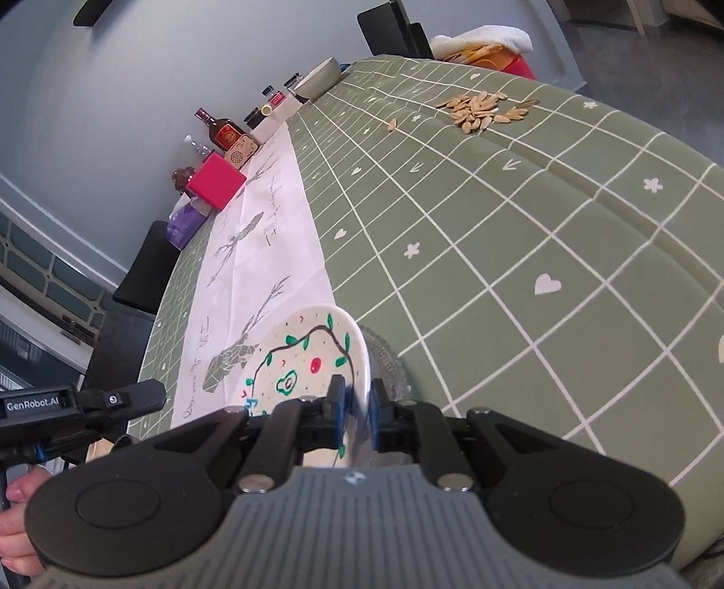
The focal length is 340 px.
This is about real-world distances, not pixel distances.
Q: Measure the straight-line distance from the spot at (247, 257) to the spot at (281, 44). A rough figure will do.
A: 86 cm
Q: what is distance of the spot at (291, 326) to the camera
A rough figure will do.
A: 19 cm
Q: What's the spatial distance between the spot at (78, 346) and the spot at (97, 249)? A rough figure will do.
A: 86 cm
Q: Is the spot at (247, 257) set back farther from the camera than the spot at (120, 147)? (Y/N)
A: N
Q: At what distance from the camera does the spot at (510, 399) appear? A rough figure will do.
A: 14 cm
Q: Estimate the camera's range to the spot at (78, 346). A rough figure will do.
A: 154 cm
